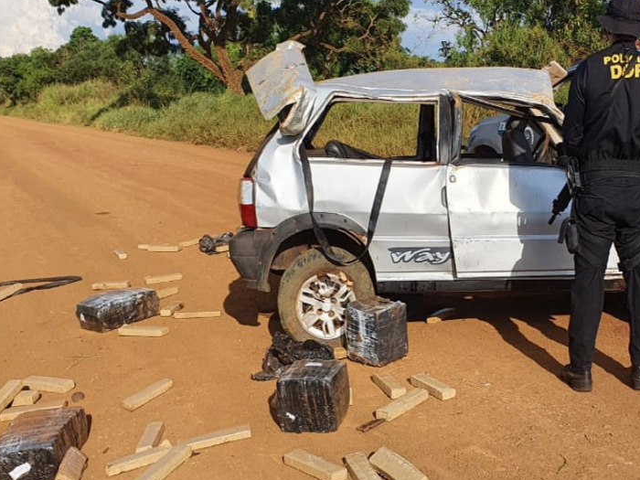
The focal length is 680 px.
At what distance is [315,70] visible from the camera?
28603 mm

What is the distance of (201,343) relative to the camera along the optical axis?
5.43 meters

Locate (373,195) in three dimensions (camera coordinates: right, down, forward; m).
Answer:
(0.38, -0.32, 4.88)

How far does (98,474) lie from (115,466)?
0.11 meters

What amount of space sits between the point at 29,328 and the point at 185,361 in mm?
1816

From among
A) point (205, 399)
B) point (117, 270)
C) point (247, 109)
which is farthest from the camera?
point (247, 109)

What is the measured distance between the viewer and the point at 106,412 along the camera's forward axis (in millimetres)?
4367

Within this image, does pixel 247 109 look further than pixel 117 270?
Yes

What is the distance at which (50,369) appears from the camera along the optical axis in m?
5.08

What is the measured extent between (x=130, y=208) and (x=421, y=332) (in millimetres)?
6872

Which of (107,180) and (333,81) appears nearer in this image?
(333,81)

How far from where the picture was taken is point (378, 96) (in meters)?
4.92

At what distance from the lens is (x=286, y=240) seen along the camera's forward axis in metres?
5.10

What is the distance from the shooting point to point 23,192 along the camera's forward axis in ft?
42.7

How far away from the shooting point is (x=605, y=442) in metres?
3.73

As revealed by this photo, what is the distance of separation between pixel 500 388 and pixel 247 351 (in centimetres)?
190

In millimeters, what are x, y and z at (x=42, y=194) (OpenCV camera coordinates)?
(-5169, -851, 12711)

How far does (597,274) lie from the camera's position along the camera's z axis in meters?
4.23

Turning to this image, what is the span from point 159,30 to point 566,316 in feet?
83.7

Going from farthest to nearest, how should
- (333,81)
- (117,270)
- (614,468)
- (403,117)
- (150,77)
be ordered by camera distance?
(150,77)
(403,117)
(117,270)
(333,81)
(614,468)

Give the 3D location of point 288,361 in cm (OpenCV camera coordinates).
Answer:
(-22, 84, 471)

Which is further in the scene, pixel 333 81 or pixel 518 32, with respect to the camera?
pixel 518 32

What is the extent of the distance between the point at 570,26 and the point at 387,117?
4705 mm
